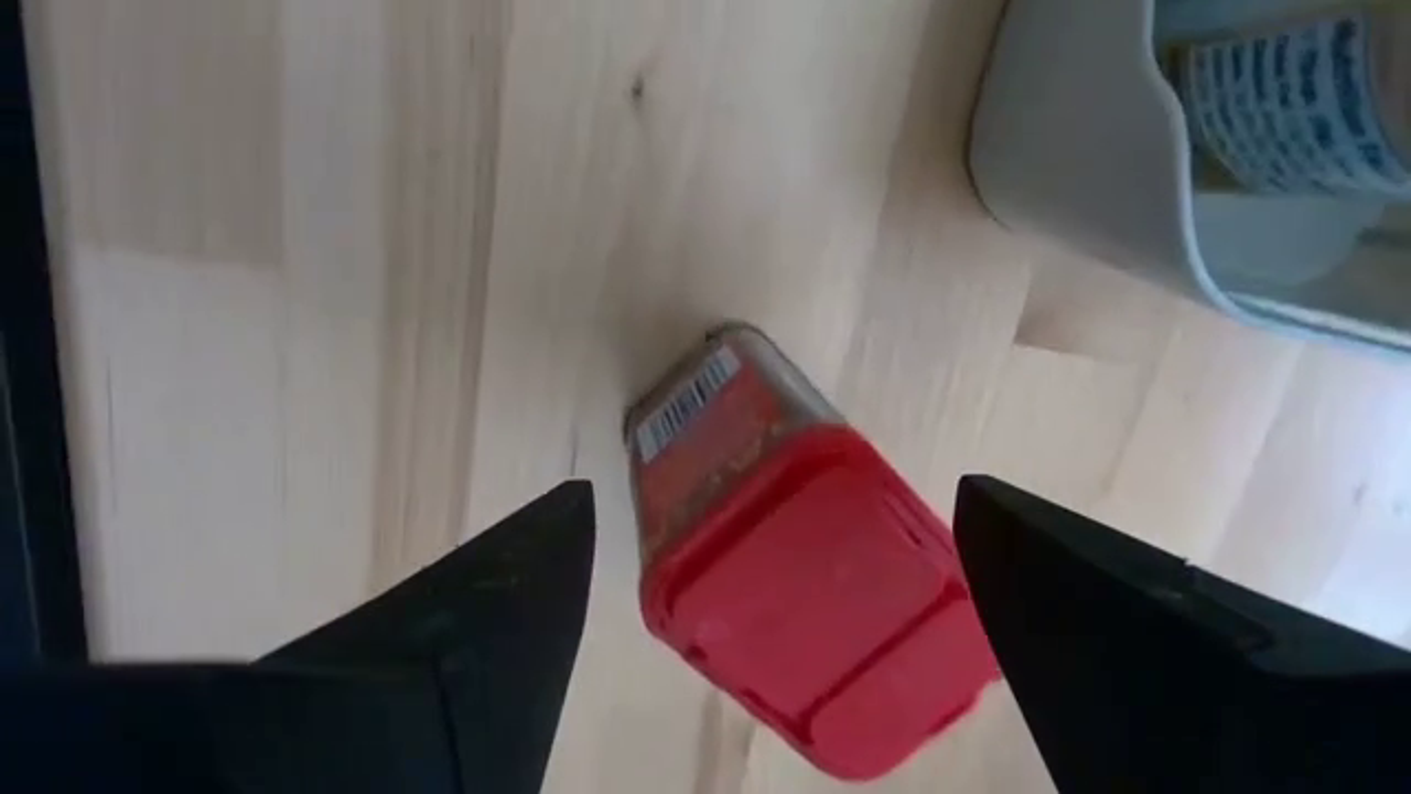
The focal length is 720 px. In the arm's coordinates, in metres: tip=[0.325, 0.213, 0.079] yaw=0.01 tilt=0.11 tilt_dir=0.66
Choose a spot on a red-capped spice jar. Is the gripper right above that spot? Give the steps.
Red-capped spice jar: pixel (796, 578)
Going straight down, the gripper lands at: (769, 508)
Error right in the picture ~ 0.005 m
Error up in the picture ~ -0.012 m
Picture right, in the arm's axes = (cos(yaw), sin(yaw)) = (cos(0.01), sin(0.01)) = (1.000, 0.010)
Picture up, in the arm's axes = (-sin(yaw), cos(yaw)) = (-0.010, 1.000)
Move = error right * picture right + error up * picture up = 0.005 * (1.000, 0.010) + (-0.012) * (-0.010, 1.000) = (0.005, -0.012) m
Goal = tip + move = (0.325, 0.213) + (0.005, -0.012) = (0.330, 0.201) m
Length of the move = sqrt(0.005**2 + (-0.012)**2) = 0.013 m
Lined up (within 0.02 m)? 0.013 < 0.02, so yes
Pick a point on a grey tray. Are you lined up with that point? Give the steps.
Grey tray: pixel (1103, 164)
Going straight down, the gripper lands at: (769, 508)
Error right in the picture ~ 0.062 m
Error up in the picture ~ 0.052 m
Picture right, in the arm's axes = (cos(yaw), sin(yaw)) = (cos(0.01), sin(0.01)) = (1.000, 0.010)
Picture up, in the arm's axes = (-sin(yaw), cos(yaw)) = (-0.010, 1.000)
Move = error right * picture right + error up * picture up = 0.062 * (1.000, 0.010) + 0.052 * (-0.010, 1.000) = (0.061, 0.053) m
Goal = tip + move = (0.325, 0.213) + (0.061, 0.053) = (0.386, 0.266) m
Length of the move = sqrt(0.061**2 + 0.053**2) = 0.081 m
Lined up (within 0.02 m)? 0.081 >= 0.02, so no
